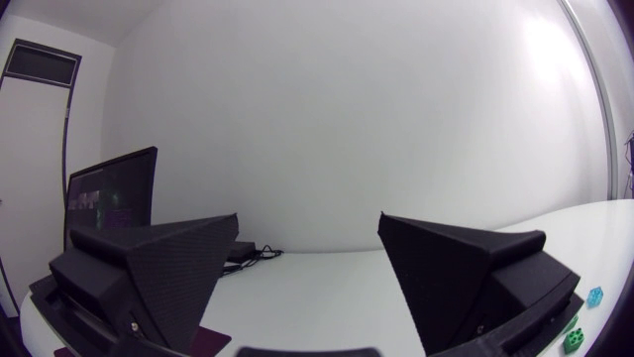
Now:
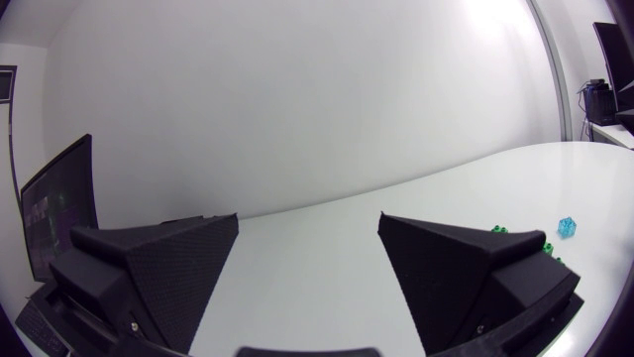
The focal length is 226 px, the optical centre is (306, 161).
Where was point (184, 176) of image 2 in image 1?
[246, 201]
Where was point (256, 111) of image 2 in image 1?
[326, 151]
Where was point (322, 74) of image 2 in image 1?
[394, 121]
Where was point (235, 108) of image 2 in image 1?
[306, 145]
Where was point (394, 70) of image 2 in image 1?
[462, 122]
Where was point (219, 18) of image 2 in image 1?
[295, 52]
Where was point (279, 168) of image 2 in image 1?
[342, 209]
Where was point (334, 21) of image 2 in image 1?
[407, 67]
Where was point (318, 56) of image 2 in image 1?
[391, 102]
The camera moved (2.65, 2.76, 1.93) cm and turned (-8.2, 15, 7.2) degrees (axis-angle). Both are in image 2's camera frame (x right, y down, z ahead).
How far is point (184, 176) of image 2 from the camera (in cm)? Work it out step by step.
In image 1: (246, 201)
Lens distortion: too large to triangulate
Estimated depth ~ 81.9 cm
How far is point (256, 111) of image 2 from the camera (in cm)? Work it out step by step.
In image 1: (326, 151)
Lens distortion: small
Without the rotation = (326, 151) rotated by (8.2, -15, -7.2) degrees = (263, 119)
Parallax in y = 119 - 111 = 8 px, too small to triangulate
Estimated depth ~ 76.1 cm
